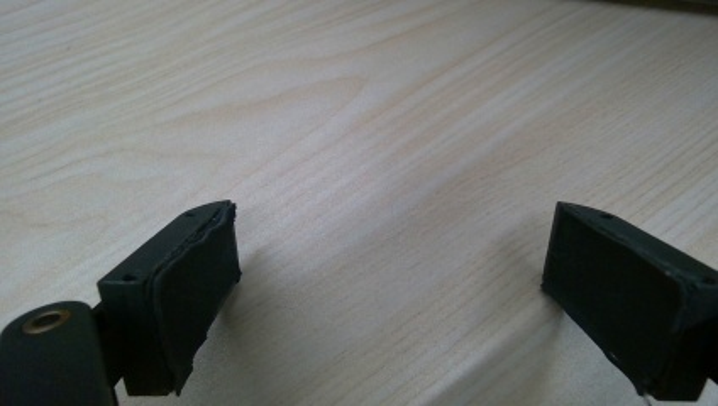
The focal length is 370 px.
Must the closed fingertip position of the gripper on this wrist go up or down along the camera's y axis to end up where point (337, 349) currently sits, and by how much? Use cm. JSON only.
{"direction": "down", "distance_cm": 3.0}

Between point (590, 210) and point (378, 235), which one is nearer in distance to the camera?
point (590, 210)

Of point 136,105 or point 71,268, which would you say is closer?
point 71,268

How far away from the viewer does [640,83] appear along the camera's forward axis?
0.441 feet

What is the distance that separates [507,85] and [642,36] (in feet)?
0.211

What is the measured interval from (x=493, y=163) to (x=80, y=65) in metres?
0.158

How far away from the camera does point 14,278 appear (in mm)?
103

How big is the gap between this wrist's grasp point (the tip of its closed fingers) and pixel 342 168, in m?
0.025

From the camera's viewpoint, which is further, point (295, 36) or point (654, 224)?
point (295, 36)

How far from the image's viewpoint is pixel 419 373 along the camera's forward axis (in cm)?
9.2

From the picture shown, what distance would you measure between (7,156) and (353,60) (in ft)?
0.403

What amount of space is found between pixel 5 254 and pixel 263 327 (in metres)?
0.080

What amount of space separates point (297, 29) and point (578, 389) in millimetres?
153

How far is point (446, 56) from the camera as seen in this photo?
14.2 cm

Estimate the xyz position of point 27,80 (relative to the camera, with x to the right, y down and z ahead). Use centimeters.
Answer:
(-12.5, -4.6, 13.7)

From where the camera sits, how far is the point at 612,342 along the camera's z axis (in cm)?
7.1

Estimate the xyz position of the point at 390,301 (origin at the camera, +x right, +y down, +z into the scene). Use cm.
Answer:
(0.8, 2.7, 10.0)

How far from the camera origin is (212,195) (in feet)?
0.377

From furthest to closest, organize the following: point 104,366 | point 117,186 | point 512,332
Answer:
point 117,186 > point 512,332 > point 104,366

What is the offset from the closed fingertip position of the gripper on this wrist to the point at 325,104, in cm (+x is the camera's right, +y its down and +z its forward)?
(-2.1, -4.3, 1.8)

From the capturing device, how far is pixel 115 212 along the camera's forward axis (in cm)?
11.2

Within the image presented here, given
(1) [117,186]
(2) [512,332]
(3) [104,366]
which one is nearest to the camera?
(3) [104,366]

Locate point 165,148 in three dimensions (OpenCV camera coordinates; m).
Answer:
(-0.065, -0.019, 0.123)

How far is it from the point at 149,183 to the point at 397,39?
0.105 meters

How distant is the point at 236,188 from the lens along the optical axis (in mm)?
116

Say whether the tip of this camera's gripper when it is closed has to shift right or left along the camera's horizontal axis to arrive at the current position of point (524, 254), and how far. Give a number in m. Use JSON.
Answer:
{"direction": "right", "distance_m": 0.038}

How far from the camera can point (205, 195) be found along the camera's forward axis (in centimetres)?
11.5
